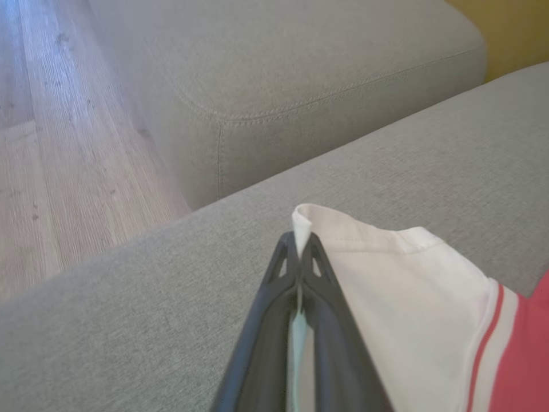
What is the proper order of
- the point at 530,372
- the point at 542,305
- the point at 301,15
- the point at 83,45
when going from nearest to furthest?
the point at 530,372
the point at 542,305
the point at 301,15
the point at 83,45

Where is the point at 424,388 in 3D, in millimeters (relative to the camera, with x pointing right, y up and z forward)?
(75, -92, 128)

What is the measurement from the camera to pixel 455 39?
17.19 inches

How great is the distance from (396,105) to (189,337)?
400mm

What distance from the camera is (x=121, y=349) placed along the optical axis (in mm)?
156

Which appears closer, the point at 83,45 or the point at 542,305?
the point at 542,305

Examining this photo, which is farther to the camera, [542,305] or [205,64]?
[205,64]

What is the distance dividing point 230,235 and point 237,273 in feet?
0.10

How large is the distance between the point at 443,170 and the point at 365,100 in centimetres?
18.4

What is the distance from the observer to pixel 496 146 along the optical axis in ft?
0.81

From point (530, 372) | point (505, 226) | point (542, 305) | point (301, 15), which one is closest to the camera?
point (530, 372)

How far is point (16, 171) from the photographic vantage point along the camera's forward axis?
68.6cm

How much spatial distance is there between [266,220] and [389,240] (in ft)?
0.29

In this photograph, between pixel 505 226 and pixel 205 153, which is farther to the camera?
pixel 205 153

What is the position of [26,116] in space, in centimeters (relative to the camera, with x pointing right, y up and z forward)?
(-66.9, 24.2, 79.0)

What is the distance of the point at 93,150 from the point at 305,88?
0.62 metres

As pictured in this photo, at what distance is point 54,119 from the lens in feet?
2.58

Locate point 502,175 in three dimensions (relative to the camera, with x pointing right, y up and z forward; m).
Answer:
(0.197, 0.027, 0.223)

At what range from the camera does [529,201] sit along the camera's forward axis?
0.20 m

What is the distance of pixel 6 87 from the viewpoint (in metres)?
0.85

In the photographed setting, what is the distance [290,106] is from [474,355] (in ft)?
0.97

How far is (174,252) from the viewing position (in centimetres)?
19.7

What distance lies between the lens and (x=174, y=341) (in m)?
0.16
